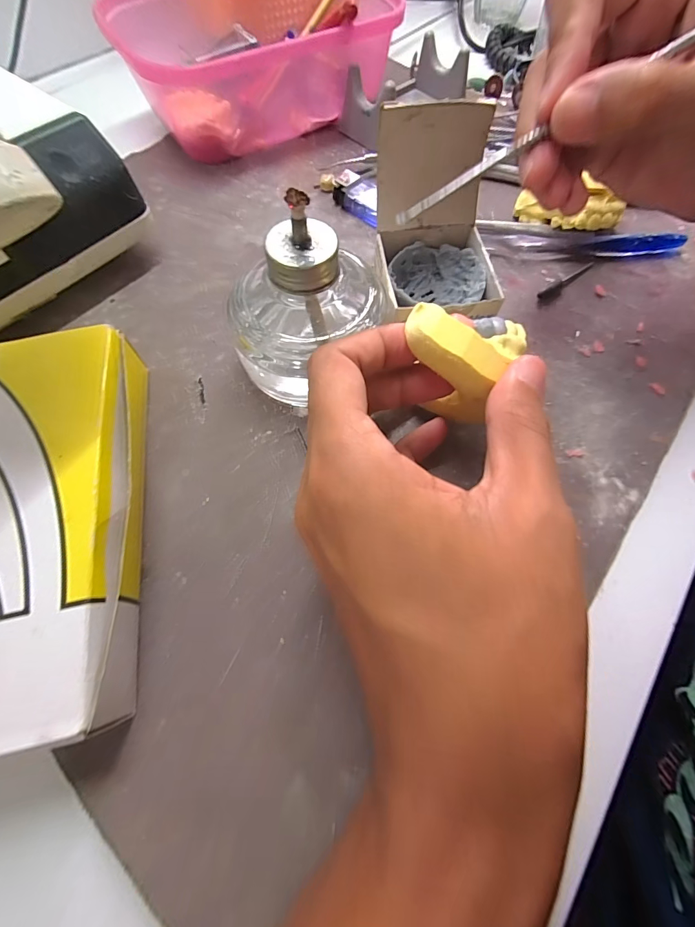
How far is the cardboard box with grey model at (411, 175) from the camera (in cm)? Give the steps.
Endpoints: (443, 100), (453, 313)
Actual size ≈ 10.4 cm
Size in the image = sqrt((453 - 443)^2 + (313 - 100)^2) = 213 px
Focal length ≈ 390 px
Depth = focal length * actual size / size in the image = 390 * 10.4 / 213 = 19.0 cm
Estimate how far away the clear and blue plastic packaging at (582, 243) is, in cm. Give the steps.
Endpoints: (481, 237), (681, 250)
Actual size ≈ 12.7 cm
Size in the image = sqrt((681 - 481)^2 + (250 - 237)^2) = 200 px
Depth = focal length * actual size / size in the image = 390 * 12.7 / 200 = 24.8 cm
